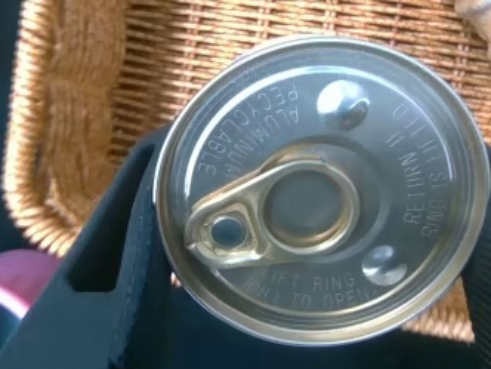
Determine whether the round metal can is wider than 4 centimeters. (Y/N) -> Y.
